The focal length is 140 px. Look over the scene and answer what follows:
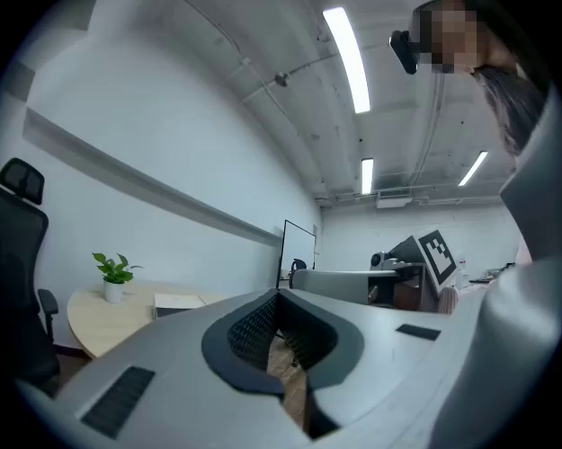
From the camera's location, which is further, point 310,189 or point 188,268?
point 310,189

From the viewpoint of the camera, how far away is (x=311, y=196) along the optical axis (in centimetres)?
380.5

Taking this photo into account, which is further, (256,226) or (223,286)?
(256,226)

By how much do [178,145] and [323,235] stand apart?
4282 millimetres

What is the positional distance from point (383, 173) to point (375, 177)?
9.55 inches

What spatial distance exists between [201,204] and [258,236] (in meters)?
0.984

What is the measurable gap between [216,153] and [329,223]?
398.6 cm

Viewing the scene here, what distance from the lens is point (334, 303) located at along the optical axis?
8.0cm

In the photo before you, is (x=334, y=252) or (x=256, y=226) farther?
(x=334, y=252)

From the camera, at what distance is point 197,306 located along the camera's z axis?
0.510 m

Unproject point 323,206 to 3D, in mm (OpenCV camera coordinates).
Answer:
(1447, -598, 4518)

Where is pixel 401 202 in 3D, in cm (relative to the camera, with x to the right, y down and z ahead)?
(362.1, -63.6, 328.2)

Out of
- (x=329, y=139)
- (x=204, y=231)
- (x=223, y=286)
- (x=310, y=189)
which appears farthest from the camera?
(x=310, y=189)

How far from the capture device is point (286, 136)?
2.206 metres

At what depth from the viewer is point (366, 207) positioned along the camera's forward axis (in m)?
4.076

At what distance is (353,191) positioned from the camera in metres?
3.756

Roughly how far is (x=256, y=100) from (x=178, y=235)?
7.014 ft

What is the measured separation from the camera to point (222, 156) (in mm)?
1289

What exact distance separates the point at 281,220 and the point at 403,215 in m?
4.127

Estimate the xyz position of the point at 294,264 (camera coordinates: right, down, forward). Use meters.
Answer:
(0.166, 0.496, 1.643)

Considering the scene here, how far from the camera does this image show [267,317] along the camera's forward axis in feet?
0.293

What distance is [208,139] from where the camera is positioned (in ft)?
3.672

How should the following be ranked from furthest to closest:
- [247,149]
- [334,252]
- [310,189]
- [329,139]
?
1. [334,252]
2. [310,189]
3. [329,139]
4. [247,149]
